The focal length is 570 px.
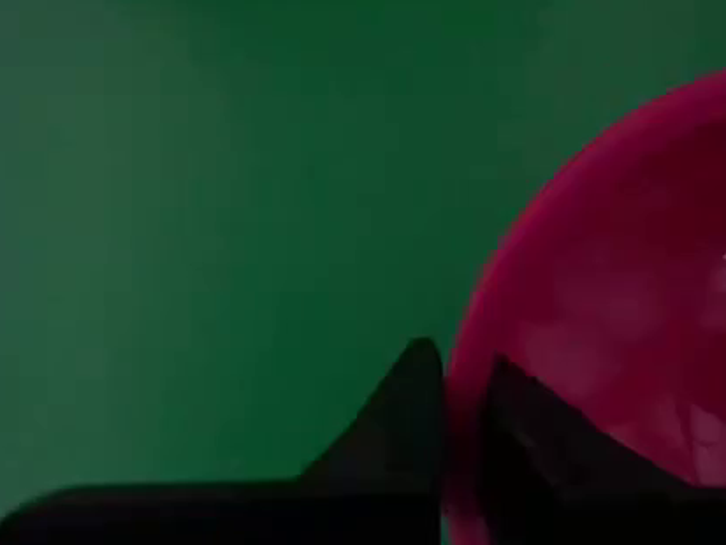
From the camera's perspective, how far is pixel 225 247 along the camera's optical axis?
0.176 m

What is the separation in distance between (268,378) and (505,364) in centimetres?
9.4

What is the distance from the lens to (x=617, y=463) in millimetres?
60

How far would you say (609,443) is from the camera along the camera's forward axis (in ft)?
0.214

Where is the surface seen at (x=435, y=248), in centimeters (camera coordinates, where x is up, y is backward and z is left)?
(0.6, -15.6, -2.0)

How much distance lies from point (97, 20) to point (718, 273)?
201 mm

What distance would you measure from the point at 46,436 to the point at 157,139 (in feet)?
0.337

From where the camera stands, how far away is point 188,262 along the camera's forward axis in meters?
0.180

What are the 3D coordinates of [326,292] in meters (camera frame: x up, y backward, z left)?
(-0.006, -0.165, 0.010)

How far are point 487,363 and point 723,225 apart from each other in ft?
0.208

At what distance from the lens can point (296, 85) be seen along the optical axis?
0.172 metres

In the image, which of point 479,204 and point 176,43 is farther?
point 176,43

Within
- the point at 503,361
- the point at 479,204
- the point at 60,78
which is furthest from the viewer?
the point at 60,78

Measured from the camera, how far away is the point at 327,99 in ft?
0.551

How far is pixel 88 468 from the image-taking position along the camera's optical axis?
188 mm

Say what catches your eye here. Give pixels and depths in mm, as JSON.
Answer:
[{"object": "bowl", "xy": [624, 306], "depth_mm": 118}]

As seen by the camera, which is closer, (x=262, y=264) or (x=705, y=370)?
(x=705, y=370)

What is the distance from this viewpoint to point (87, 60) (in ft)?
0.645
